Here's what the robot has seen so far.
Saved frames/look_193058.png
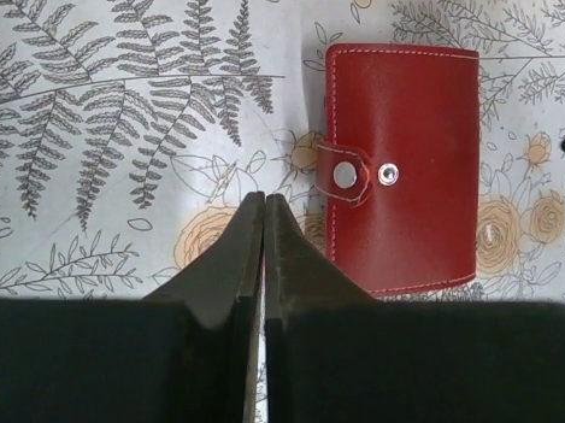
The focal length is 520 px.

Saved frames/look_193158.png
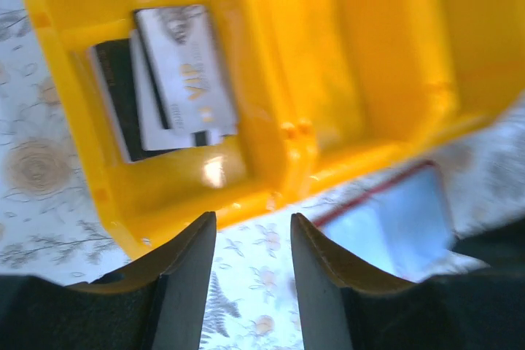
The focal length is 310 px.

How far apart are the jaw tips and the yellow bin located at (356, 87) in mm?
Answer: Approximately 193 mm.
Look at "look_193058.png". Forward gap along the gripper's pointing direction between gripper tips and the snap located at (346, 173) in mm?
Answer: Approximately 40 mm.
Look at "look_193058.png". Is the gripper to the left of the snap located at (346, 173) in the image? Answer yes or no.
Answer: Yes.
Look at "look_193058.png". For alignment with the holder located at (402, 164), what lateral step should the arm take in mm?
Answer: Right 55 mm.
